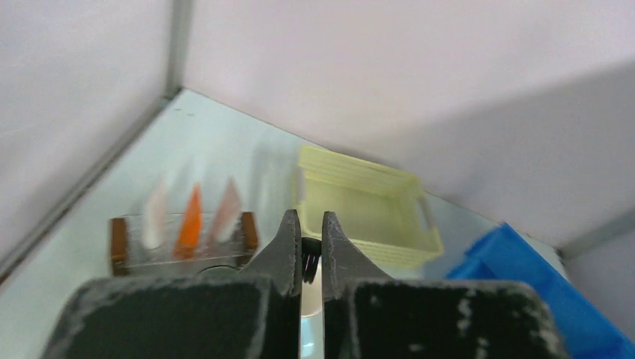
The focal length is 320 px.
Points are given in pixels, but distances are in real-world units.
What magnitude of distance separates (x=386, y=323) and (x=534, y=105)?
31.82 inches

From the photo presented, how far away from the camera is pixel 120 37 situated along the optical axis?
0.500 meters

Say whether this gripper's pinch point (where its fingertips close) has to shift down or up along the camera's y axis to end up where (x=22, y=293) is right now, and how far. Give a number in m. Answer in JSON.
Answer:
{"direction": "down", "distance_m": 0.119}

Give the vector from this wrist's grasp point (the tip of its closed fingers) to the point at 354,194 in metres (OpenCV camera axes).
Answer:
(0.081, 0.015, 0.592)

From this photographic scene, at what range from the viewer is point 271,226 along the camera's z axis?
23.48 inches

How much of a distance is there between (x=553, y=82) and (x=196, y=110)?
74.7 cm

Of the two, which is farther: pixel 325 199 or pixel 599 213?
pixel 599 213

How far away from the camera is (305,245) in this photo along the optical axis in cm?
10.7

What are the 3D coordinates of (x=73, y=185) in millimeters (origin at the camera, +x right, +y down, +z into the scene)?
(-411, 10, 533)

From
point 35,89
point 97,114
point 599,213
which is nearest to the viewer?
point 35,89

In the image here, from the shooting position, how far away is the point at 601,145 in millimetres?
723

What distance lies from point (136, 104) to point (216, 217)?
36.5cm

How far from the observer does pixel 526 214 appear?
89.8 centimetres

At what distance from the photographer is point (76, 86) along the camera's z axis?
446 millimetres

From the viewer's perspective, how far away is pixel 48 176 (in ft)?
1.516

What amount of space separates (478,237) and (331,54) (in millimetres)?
590

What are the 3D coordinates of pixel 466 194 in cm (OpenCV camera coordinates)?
(39.9, 3.9, 87.6)

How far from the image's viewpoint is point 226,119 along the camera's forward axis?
0.731 metres

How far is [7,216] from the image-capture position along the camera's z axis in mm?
417

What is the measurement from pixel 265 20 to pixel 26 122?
0.429m

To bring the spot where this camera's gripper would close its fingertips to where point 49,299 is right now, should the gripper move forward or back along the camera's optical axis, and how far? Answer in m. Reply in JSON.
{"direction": "forward", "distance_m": 0.245}

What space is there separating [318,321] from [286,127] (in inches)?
18.43

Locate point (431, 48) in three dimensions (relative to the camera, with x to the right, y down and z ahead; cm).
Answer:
(21.9, -25.9, 62.9)

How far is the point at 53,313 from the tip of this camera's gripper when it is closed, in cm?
42.6

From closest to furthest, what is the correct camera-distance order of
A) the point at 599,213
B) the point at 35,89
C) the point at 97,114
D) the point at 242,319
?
1. the point at 242,319
2. the point at 35,89
3. the point at 97,114
4. the point at 599,213

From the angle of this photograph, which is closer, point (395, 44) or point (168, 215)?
point (168, 215)

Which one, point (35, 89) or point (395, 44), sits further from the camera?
point (395, 44)
